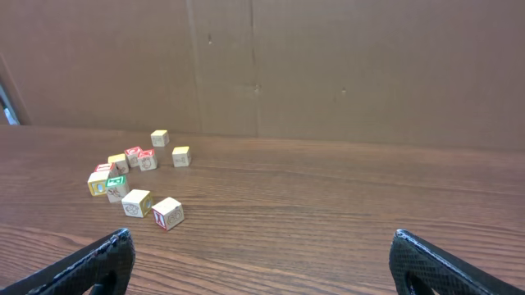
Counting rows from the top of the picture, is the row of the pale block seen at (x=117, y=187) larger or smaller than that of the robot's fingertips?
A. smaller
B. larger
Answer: A.
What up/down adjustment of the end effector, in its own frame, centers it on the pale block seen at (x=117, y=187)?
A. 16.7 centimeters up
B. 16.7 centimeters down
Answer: B.
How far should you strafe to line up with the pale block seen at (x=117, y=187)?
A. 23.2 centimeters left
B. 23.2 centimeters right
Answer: A.
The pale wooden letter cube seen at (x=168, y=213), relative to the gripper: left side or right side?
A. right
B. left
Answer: B.
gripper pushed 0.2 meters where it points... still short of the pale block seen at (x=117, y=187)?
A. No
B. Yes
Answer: B.
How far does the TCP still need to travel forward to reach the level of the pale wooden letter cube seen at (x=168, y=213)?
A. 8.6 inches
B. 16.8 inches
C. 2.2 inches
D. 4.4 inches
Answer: A.
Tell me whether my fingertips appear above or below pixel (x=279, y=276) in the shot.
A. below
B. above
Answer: B.
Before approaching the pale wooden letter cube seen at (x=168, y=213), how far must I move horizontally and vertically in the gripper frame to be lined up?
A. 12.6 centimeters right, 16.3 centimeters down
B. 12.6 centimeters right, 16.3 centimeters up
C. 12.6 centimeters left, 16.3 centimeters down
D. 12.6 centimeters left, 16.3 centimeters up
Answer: C.
